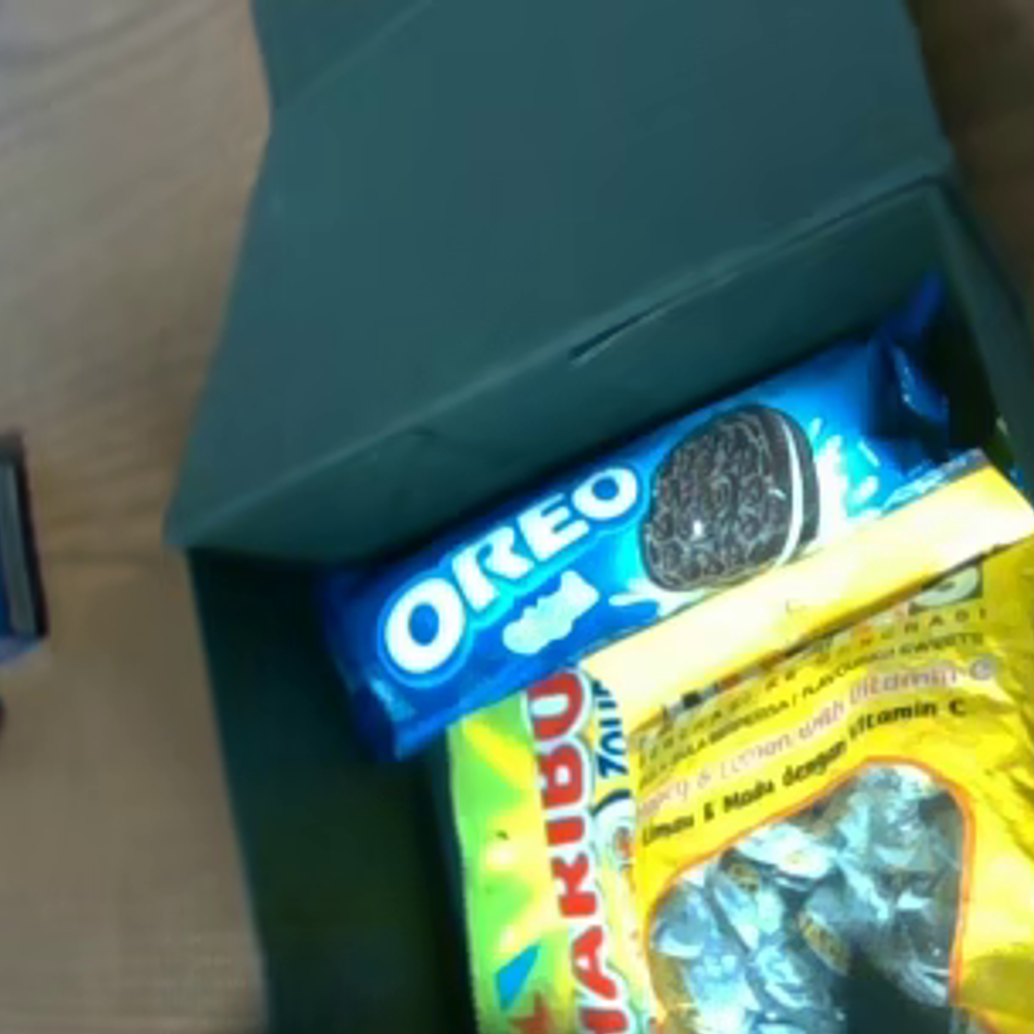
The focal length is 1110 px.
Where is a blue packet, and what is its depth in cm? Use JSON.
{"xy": [811, 454], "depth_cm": 22.3}
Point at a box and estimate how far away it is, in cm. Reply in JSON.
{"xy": [607, 198], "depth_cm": 23.8}
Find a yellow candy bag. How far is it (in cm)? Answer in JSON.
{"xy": [855, 794], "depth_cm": 20.8}
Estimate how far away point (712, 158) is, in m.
0.22
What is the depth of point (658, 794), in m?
0.24
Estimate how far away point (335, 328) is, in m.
0.28
